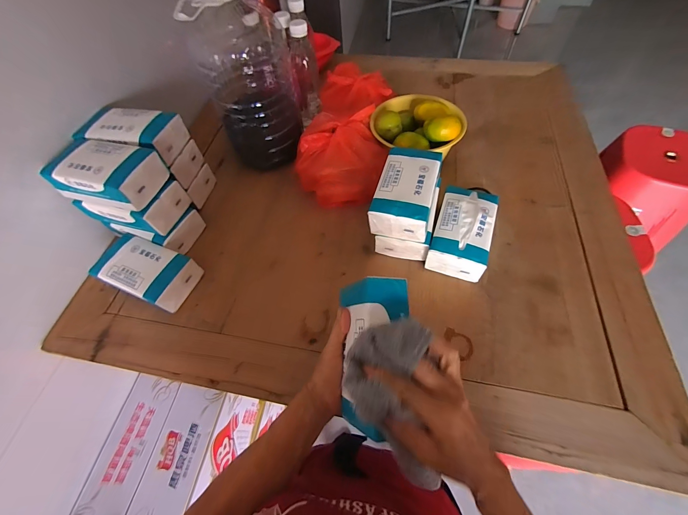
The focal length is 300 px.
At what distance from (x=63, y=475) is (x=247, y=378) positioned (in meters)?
0.471

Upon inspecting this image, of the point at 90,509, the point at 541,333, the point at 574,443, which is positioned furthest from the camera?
the point at 90,509

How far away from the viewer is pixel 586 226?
0.545m

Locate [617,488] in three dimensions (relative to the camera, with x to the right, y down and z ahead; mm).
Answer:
(874, 740, 955)

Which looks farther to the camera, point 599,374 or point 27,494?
point 27,494

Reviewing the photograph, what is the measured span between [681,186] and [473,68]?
71.7cm

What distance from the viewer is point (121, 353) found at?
0.486 metres

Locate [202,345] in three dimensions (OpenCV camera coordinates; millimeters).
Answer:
(-227, 141, 478)

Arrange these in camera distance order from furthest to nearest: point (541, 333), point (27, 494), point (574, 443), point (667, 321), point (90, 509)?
point (667, 321) > point (90, 509) > point (27, 494) > point (541, 333) > point (574, 443)

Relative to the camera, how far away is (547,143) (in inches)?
25.87

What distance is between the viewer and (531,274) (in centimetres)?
49.9

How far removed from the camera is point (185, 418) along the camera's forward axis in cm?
66.0

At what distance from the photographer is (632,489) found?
950mm

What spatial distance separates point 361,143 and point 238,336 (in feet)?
1.319

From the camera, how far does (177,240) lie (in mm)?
552

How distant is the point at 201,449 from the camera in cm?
63.1

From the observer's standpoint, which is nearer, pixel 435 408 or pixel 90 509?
pixel 435 408

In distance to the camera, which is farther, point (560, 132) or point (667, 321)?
point (667, 321)

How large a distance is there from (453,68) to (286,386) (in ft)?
3.073

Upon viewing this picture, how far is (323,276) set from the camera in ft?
1.756

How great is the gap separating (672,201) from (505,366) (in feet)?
3.197

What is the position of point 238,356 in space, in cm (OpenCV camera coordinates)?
(-16.4, 15.5, 46.7)

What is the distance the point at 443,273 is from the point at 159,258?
48.5 cm
